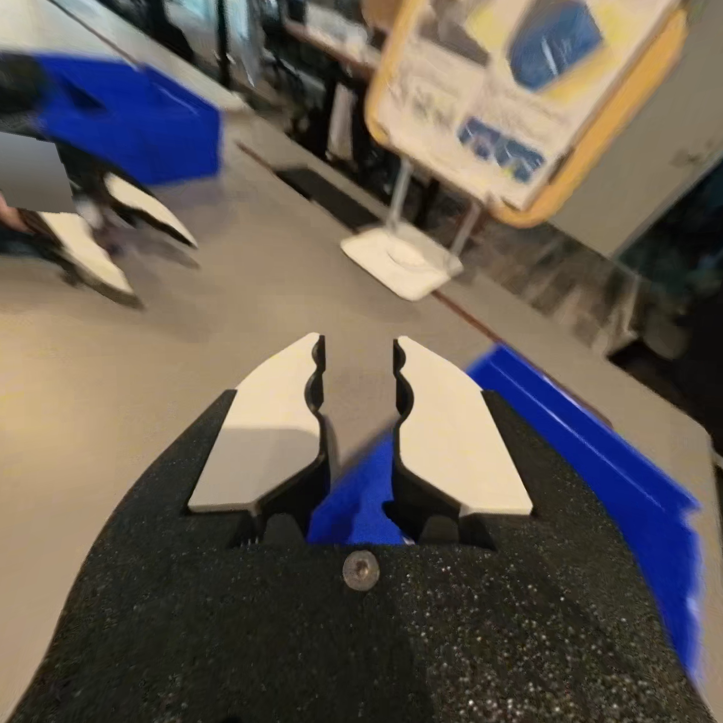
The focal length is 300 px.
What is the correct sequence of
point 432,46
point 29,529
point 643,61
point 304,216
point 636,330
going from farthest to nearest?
point 636,330 → point 304,216 → point 432,46 → point 643,61 → point 29,529

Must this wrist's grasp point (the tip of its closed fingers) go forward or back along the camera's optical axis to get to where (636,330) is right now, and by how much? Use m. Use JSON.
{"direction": "forward", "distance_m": 2.111}

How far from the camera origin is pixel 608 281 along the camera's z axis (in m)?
2.72

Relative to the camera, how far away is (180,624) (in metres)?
0.04

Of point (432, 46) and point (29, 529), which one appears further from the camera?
point (432, 46)

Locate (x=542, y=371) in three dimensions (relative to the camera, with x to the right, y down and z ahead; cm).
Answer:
(29.1, 1.6, 48.8)

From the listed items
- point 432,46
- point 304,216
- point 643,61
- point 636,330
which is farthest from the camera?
point 636,330

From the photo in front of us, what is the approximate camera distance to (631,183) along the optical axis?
2.75 meters

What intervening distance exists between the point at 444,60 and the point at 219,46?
3.36 m

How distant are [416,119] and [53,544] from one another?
624mm

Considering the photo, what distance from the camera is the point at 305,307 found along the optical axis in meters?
0.43

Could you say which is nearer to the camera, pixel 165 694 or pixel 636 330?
pixel 165 694

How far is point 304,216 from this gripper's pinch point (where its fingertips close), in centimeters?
52.4

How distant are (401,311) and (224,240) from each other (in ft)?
0.97

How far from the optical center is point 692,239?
2.76 meters

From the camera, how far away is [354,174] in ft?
8.15

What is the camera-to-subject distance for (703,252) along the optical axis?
9.052 feet

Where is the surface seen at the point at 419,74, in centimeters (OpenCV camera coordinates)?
(8.4, -41.5, 44.0)

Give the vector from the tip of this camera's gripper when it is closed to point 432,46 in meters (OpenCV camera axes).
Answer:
(0.098, -0.428, 0.279)

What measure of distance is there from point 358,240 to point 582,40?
36.8 centimetres

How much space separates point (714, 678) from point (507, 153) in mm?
593

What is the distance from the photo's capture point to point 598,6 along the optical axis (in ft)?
1.08

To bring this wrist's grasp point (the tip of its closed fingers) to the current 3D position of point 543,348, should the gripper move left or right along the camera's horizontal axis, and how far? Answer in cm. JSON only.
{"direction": "right", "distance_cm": 31.7}

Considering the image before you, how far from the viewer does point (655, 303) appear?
2695 mm

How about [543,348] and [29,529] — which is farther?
[543,348]

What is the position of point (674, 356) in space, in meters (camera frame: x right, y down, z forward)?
(0.647, -0.011, 0.626)

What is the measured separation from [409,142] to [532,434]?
1.727ft
